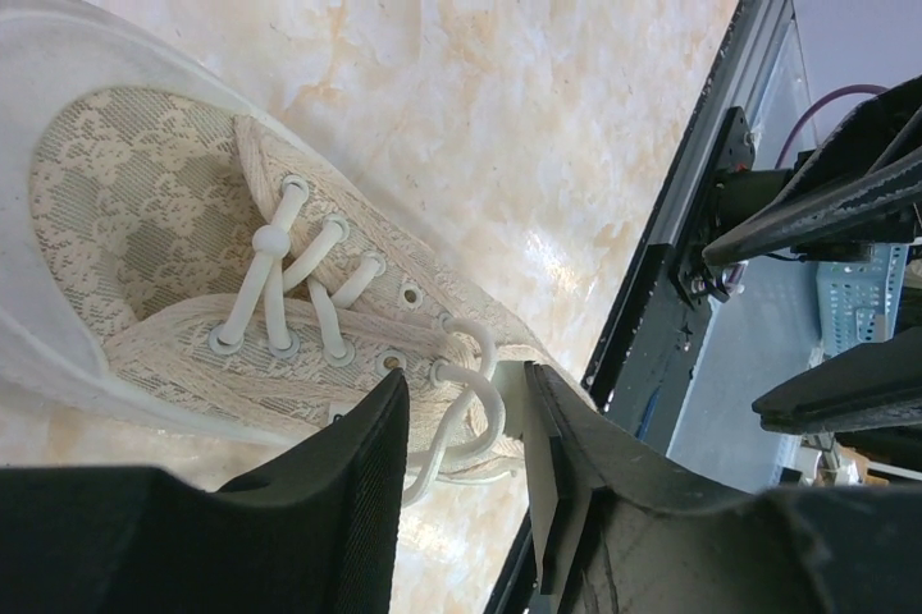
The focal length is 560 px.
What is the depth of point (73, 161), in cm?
12.2
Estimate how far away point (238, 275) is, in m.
0.164
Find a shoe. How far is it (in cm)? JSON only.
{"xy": [133, 210], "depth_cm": 14.1}
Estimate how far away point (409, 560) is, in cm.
27.8
